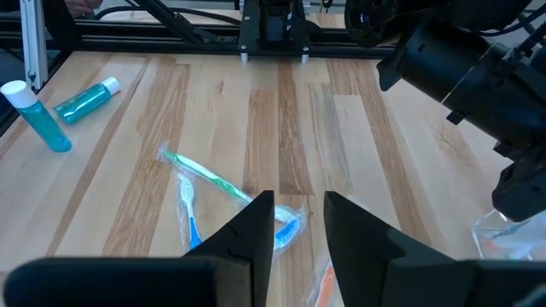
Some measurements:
If a tool sweeps the toothbrushing station at pixel (511, 232) leftward in the camera image, does the toothbrushing station at pixel (511, 232) get closer to the green brush at pixel (205, 174)?
Yes.
From the camera's view, which side of the toothbrushing station at pixel (511, 232) should you push, right or left, to slide it away from the green brush at pixel (205, 174)?
Left.
